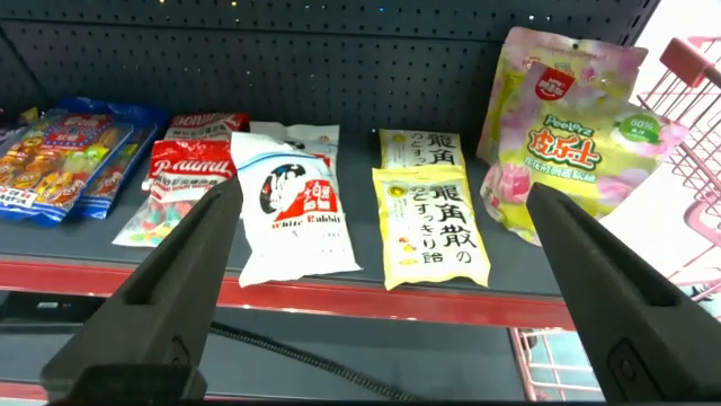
| the yellow bag located at (434, 249) width, estimated | 12 cm. |
| the yellow bag located at (434, 249) → the red shelf lip located at (479, 309) length | 9 cm. |
| the yellow bag located at (434, 249) depth from viewpoint | 45 cm. |
| camera range to the red shelf lip located at (479, 309) | 44 cm. |
